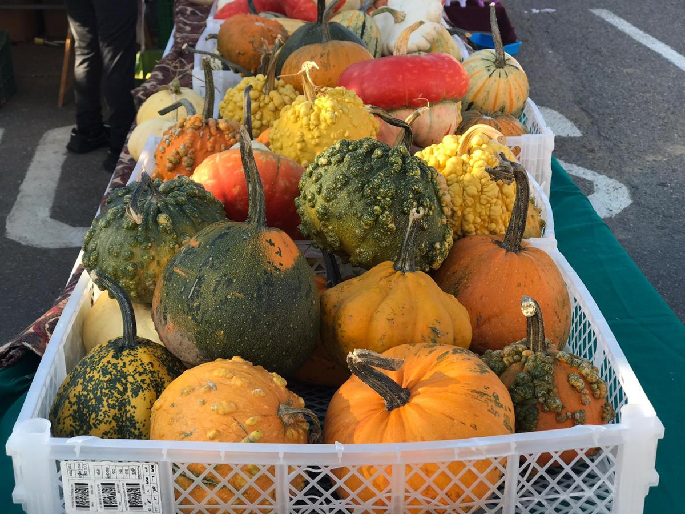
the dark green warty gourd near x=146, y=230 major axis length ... 14 cm
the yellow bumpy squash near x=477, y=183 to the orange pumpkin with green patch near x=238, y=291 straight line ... 35 cm
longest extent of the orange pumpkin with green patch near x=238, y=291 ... 21 cm
